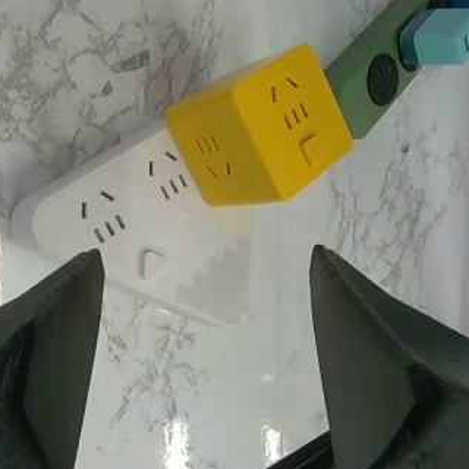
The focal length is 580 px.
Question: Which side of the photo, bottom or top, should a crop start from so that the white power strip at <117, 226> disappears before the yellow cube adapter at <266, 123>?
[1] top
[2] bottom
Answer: [2]

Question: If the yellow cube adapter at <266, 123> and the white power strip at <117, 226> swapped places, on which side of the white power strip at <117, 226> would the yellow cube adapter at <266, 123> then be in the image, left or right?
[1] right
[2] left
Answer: [2]

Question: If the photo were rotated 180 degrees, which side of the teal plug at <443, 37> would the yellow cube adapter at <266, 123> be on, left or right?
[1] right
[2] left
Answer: [1]

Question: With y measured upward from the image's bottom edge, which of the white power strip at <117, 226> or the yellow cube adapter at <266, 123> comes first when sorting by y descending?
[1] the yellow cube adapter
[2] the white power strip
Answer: [1]

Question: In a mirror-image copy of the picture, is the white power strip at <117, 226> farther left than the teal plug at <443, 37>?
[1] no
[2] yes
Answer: [1]

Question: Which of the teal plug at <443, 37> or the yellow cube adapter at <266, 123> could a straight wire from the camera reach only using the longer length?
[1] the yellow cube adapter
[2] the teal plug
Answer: [2]

